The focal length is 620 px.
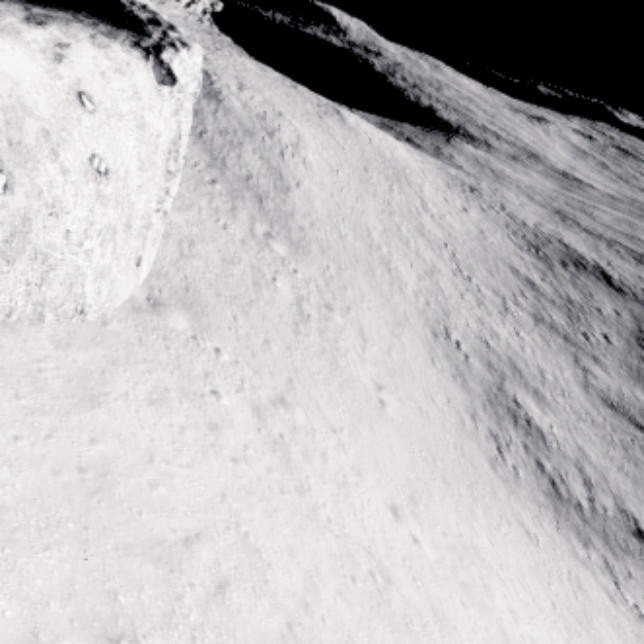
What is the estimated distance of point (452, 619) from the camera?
16729 millimetres

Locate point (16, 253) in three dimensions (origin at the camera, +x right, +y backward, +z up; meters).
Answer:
(-5.89, -13.13, 1.46)

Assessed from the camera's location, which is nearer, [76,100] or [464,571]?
[76,100]

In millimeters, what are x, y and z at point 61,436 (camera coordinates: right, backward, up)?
(-4272, -11613, -1811)

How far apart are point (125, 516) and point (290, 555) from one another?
3913 millimetres

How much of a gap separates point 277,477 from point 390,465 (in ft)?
25.8

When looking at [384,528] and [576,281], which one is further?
[576,281]

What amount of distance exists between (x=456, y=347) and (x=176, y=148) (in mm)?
23620

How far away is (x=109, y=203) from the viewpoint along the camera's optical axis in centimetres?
1579

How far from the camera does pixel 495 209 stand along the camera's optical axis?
72.2 meters

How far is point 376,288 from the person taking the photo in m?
36.9

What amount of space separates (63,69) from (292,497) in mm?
11350

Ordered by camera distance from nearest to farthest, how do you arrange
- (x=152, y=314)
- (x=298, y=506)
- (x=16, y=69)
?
(x=16, y=69), (x=298, y=506), (x=152, y=314)

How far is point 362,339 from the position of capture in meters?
31.5

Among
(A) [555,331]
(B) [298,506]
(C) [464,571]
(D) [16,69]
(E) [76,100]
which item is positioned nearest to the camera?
(D) [16,69]

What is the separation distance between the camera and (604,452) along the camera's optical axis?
38264mm

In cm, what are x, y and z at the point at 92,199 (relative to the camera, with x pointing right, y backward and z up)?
(-519, -1497, 293)

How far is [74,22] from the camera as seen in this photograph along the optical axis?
16545 mm

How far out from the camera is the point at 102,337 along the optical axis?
1594cm

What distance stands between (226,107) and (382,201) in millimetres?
14213

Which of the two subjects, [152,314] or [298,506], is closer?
[298,506]

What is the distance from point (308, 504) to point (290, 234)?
2002 cm

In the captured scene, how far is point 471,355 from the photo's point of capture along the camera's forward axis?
38.7 m
